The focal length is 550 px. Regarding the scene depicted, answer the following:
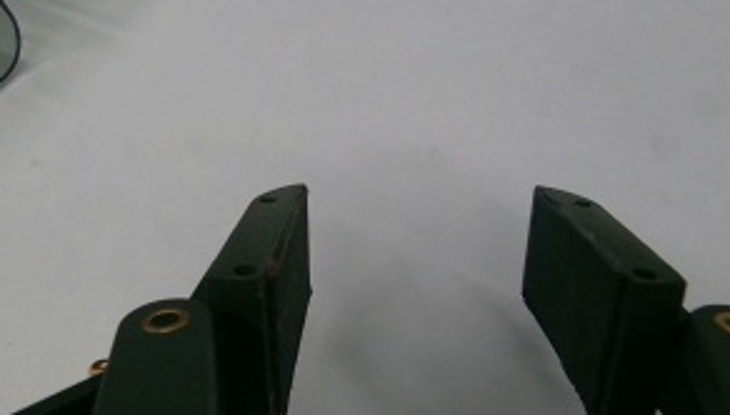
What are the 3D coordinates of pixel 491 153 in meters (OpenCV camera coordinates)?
(0.033, -0.014, 0.141)

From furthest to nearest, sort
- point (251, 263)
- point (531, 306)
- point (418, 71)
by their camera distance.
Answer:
point (418, 71)
point (531, 306)
point (251, 263)

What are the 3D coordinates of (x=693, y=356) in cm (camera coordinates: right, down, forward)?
(3.8, 1.7, 6.2)

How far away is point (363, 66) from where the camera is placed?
163 mm

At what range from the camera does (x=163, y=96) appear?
16.4 centimetres

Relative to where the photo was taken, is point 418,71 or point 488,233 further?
point 418,71

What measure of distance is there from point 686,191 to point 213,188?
118 millimetres

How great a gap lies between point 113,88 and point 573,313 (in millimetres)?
149

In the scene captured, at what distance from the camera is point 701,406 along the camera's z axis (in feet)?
0.19

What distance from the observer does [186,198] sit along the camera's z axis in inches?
5.59

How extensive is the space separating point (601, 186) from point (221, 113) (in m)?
0.10

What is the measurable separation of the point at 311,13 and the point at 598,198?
10.8cm

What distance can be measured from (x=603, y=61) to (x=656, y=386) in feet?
0.37

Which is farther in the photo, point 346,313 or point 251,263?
point 346,313

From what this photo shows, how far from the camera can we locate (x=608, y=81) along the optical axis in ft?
0.49

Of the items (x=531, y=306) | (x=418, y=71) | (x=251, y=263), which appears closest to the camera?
(x=251, y=263)

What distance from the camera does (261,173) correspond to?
14.4 cm

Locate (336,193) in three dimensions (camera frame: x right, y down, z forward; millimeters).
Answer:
(-7, -3, 138)

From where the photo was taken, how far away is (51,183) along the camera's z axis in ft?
0.49

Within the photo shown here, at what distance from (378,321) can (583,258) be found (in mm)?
53

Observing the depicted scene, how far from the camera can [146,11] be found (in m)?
0.19

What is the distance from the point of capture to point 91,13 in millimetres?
191

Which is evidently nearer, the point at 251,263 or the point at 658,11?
the point at 251,263
